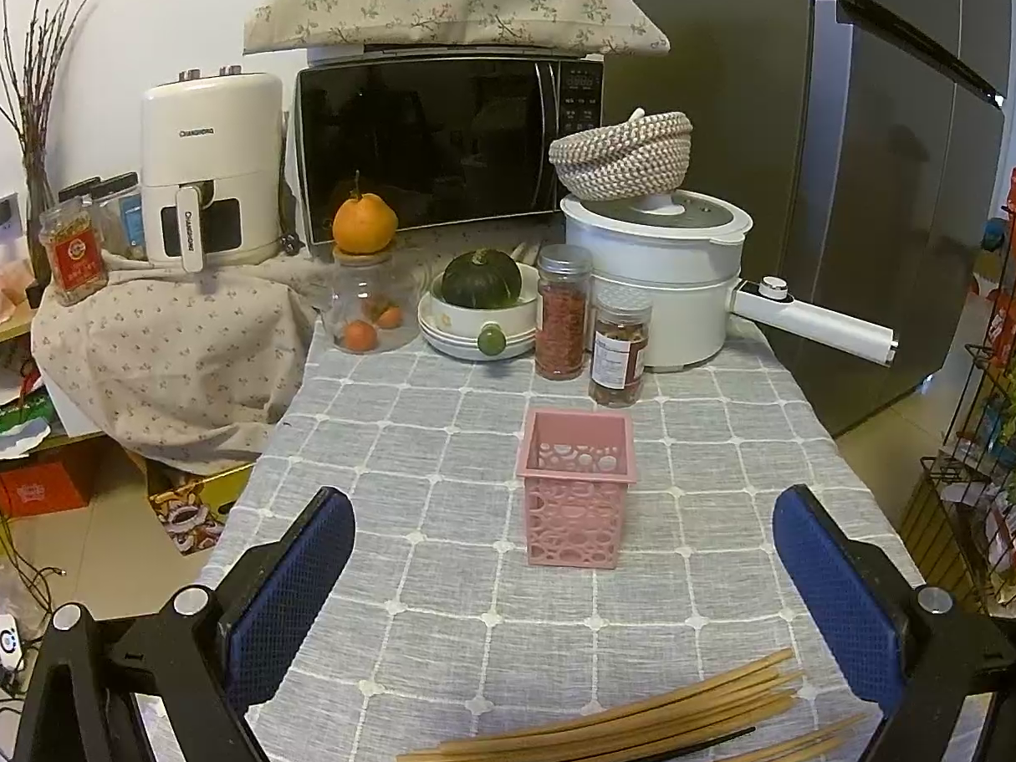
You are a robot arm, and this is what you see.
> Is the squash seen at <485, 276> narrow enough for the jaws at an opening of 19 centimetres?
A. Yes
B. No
A.
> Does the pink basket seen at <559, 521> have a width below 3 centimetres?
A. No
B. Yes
A.
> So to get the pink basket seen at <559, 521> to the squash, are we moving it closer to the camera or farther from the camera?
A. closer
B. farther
B.
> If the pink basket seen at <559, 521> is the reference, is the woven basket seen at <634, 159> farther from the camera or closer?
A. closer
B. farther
B.
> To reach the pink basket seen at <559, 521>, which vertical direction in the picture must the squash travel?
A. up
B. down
B.
